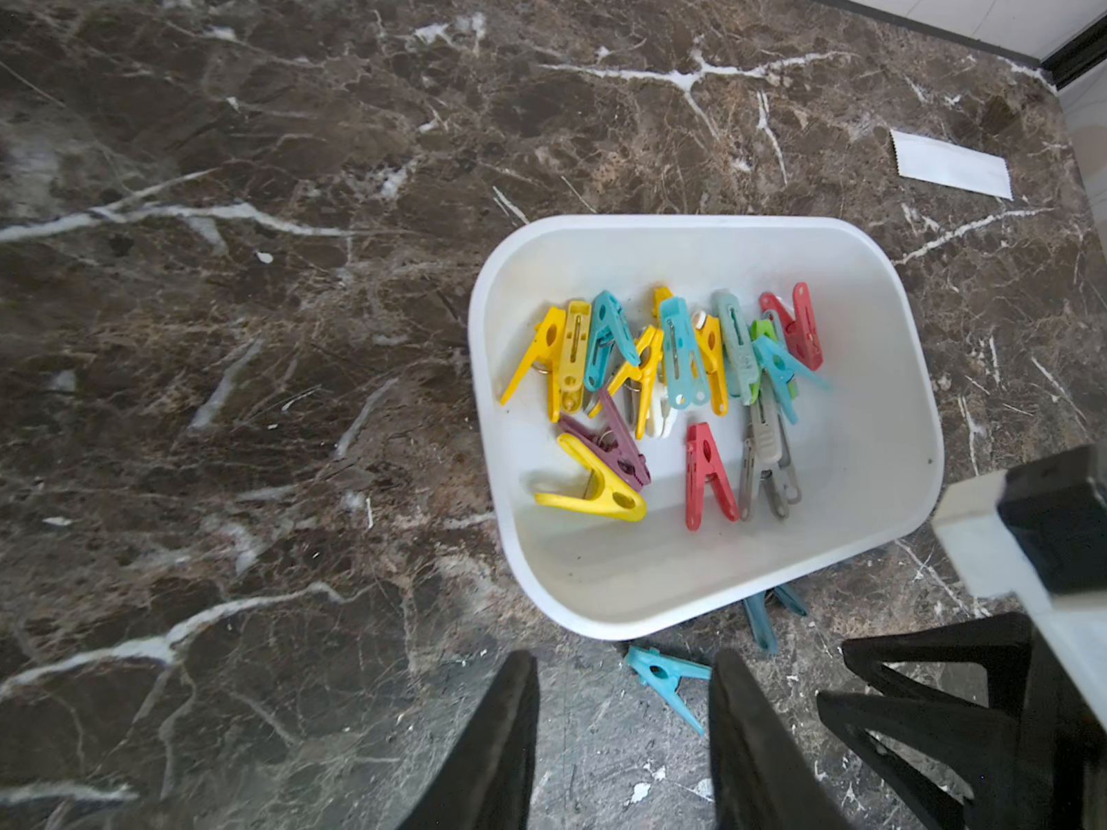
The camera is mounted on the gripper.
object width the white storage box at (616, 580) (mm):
162
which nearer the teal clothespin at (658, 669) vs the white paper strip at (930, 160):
teal clothespin
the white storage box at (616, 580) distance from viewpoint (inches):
9
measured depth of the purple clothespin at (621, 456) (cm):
25
